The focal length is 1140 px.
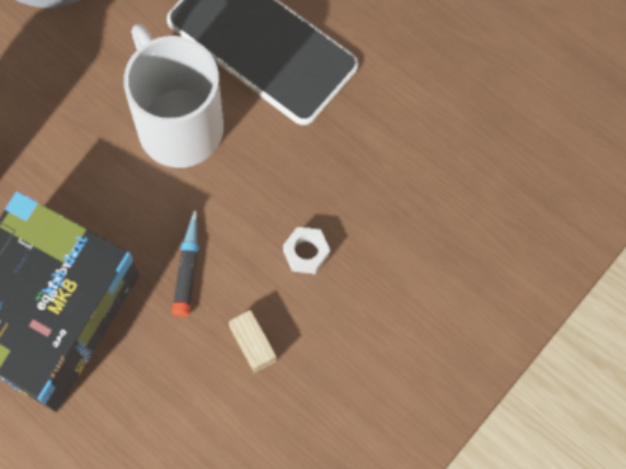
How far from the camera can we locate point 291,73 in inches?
38.30

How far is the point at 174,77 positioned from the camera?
0.946 m

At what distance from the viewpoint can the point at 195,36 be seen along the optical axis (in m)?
0.980

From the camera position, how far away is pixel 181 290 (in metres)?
0.908

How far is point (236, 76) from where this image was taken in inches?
38.39

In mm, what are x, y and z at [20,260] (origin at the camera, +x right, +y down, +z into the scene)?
(-223, 20, 855)

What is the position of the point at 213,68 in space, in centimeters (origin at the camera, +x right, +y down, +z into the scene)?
(-7.7, -12.8, 87.4)

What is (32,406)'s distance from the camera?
2.921 ft

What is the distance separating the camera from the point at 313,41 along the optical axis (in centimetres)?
98.2

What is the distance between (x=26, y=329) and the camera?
33.06 inches

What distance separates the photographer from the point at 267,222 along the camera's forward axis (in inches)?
37.07
